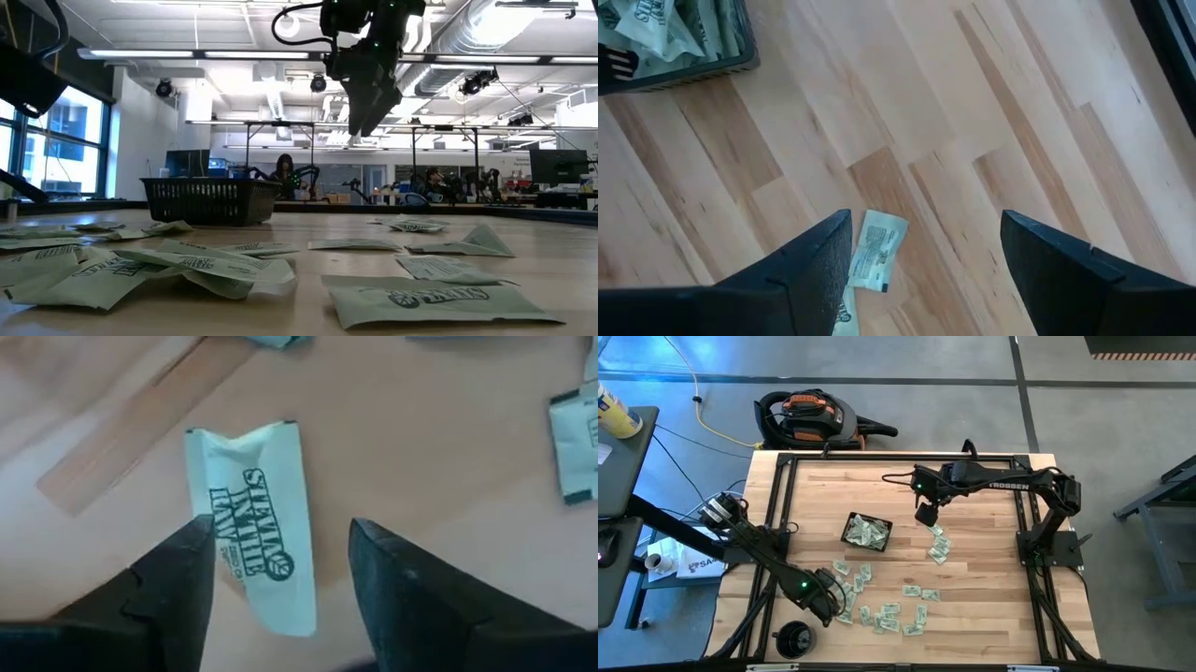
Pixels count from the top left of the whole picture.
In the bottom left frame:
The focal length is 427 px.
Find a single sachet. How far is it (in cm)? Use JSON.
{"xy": [260, 527], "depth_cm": 12.1}
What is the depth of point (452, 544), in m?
0.133
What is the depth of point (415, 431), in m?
0.117
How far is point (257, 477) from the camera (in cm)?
11.8
